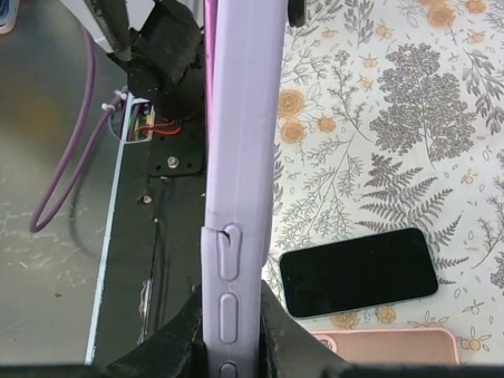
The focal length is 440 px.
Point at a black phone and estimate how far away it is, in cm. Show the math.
Pixel: (379, 269)
Opposite edges: (283, 288), (431, 259)
Apparent size = √((431 - 283)² + (288 - 259)²) = 151 px
Actual size ≈ 14.5 cm
Depth = focal length · actual size / apparent size = 440 · 14.5 / 151 = 42.3 cm
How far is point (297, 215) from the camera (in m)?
0.474
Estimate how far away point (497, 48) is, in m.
0.476
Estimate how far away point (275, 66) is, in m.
0.077
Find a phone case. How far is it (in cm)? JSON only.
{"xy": [422, 345], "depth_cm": 39.9}
